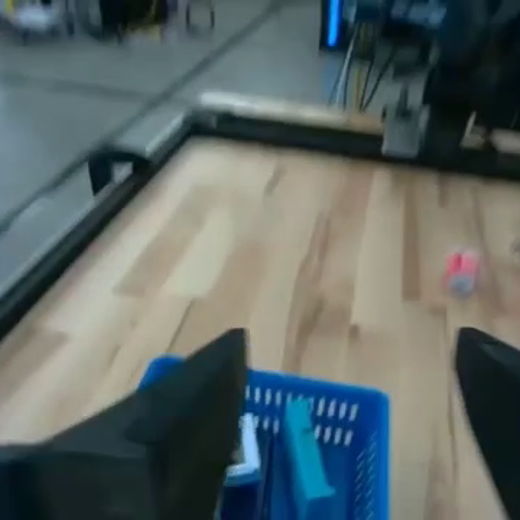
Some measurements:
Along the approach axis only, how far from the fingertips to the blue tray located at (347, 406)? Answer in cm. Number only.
15.4
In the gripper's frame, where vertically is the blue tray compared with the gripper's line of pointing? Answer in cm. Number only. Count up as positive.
-13.2
